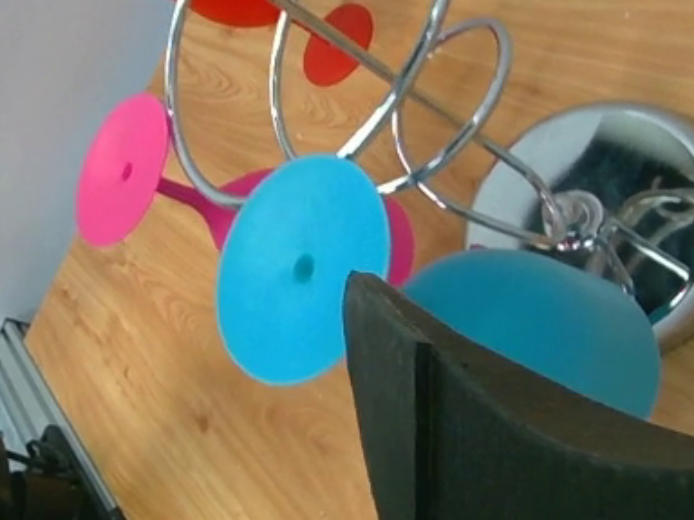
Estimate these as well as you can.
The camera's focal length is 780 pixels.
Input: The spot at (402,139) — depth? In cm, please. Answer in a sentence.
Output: Looking through the camera, the spot at (402,139) is about 54.1 centimeters away.
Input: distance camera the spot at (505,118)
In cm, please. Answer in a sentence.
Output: In camera coordinates, the spot at (505,118) has a depth of 51.8 centimeters.
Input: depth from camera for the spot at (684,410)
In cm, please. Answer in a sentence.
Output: From where the picture was taken, the spot at (684,410) is about 40.7 centimeters away.
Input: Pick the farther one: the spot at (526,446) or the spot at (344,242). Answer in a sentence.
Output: Given the spot at (526,446) and the spot at (344,242), the farther one from the lens is the spot at (344,242).
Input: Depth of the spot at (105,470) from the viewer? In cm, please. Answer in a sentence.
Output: The camera is separated from the spot at (105,470) by 69.6 centimeters.
